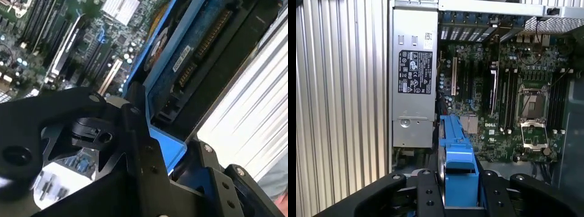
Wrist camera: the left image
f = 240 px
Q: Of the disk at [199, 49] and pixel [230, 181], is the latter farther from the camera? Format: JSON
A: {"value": false}
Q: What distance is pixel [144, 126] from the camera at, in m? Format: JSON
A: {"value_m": 0.102}
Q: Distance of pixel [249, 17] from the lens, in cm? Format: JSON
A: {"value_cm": 11.3}
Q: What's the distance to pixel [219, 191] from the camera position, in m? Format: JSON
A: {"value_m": 0.085}
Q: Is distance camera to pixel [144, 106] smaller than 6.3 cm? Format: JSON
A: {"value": false}
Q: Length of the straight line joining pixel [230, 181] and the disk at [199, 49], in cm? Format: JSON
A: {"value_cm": 6.4}
